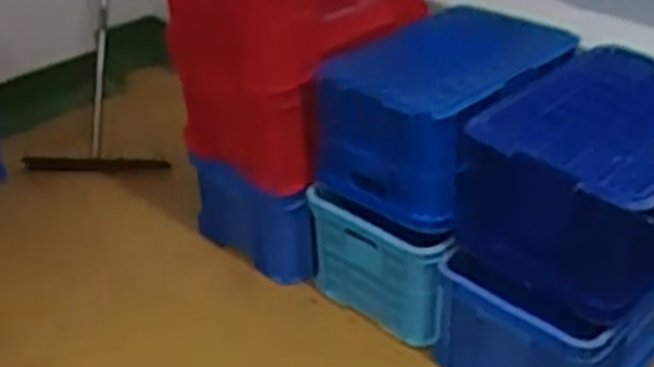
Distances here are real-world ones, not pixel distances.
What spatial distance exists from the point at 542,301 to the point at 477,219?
19.2cm

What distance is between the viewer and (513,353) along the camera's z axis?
159.7 cm

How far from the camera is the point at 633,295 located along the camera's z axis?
1.448 m

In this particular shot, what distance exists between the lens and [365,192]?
5.868 ft

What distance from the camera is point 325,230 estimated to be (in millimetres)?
1921

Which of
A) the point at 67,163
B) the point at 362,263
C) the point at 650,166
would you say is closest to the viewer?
the point at 650,166

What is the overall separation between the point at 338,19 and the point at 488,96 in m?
0.509

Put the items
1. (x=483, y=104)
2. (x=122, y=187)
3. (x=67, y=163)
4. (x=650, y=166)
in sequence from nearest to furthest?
(x=650, y=166) → (x=483, y=104) → (x=122, y=187) → (x=67, y=163)

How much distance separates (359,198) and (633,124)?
57.2 cm

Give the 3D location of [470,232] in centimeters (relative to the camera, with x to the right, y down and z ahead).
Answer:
(27.4, 9.4, 161.5)

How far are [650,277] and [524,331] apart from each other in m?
0.250

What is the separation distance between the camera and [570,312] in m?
1.474

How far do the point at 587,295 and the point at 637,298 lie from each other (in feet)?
0.316

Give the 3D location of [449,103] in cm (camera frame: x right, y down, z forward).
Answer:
(23.1, -15.1, 160.9)

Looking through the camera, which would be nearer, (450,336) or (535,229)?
(535,229)

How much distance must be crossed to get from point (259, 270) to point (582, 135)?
0.946 meters

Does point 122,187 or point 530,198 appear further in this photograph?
point 122,187

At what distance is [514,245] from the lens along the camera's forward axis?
1525mm

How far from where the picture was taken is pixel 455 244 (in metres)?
1.675

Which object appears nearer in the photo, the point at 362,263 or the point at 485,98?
the point at 485,98

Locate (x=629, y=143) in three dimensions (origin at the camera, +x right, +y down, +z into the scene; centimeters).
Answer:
(53.8, -7.1, 149.1)

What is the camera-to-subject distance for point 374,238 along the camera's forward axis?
1.805 m

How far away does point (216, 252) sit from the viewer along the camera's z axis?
215.7cm
